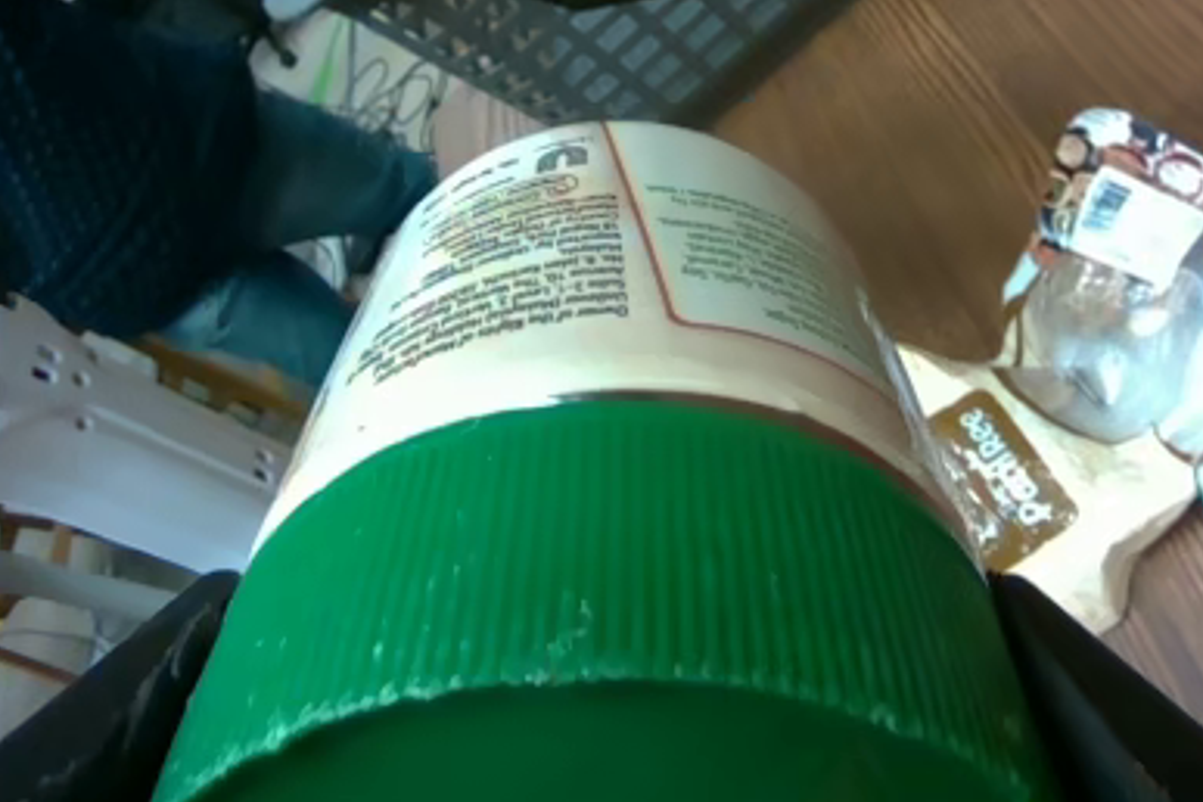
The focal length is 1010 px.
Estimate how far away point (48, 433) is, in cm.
37.9
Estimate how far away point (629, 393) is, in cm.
8.0
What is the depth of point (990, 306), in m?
0.509
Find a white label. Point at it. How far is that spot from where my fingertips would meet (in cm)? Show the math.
Where the fingertips would meet: at (638, 629), depth ≈ 9.5 cm
White label: at (1136, 228), depth ≈ 42.4 cm
Forward = object depth − fingertip depth = 42.4 − 9.5 = 32.9 cm
Right of the fingertips ≈ 20.9 cm
Down from the fingertips ≈ -4.8 cm
Straight-line distance = √(forward² + right² + down²) = √(32.9² + 20.9² + (-4.8)²) = 39.3 cm
